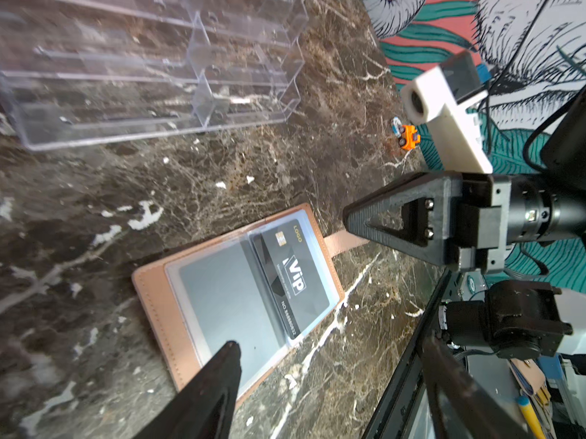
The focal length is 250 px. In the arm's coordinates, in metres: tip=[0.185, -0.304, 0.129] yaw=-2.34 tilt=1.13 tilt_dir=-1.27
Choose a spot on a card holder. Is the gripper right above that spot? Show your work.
Card holder: pixel (151, 300)
Where the gripper would land: (210, 348)
Offset right in the image ≈ -0.043 m
Offset up in the image ≈ 0.023 m
Image right, in the arm's axes = (cos(yaw), sin(yaw)) = (cos(-2.34), sin(-2.34)) = (-0.696, -0.718)
Image up, in the arm's axes = (-sin(yaw), cos(yaw)) = (0.718, -0.696)
Move = offset right × image right + offset up × image up = -0.043 × (-0.696, -0.718) + 0.023 × (0.718, -0.696) = (0.046, 0.015) m
Goal = tip + move = (0.185, -0.304) + (0.046, 0.015) = (0.231, -0.289) m
Distance to move = √(0.046² + 0.015²) = 0.048 m
Lined up (within 0.02 m)? 0.048 ≥ 0.02, so no
